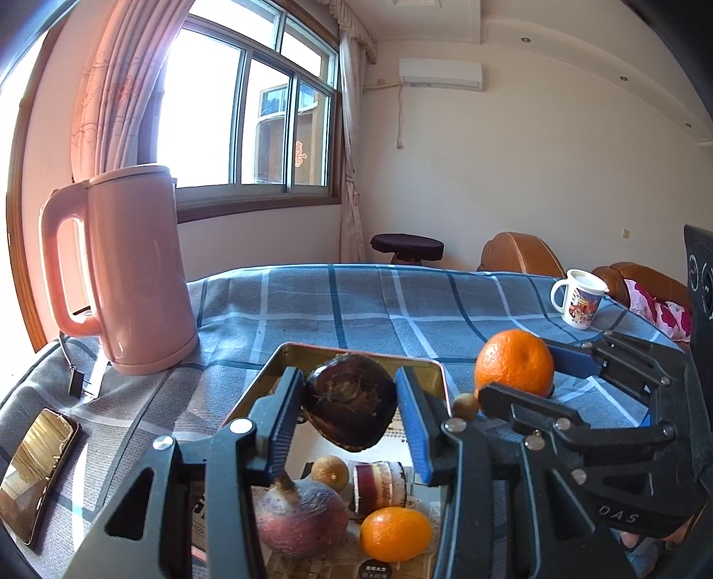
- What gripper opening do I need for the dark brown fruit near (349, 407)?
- 4.2 cm
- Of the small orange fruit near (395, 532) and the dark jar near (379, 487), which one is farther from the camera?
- the dark jar
